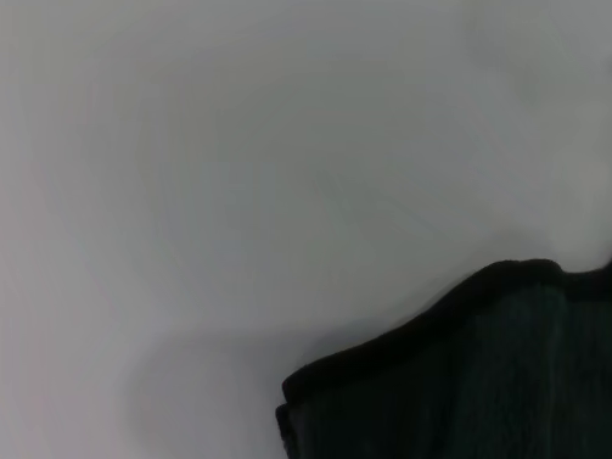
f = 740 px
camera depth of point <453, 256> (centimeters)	24.6
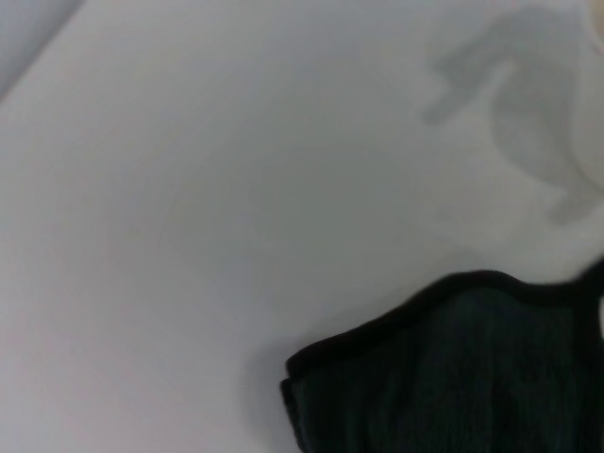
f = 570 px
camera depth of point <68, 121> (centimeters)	32.3
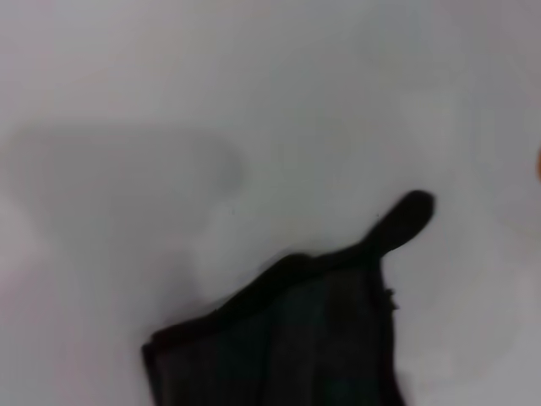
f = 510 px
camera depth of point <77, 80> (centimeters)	24.4
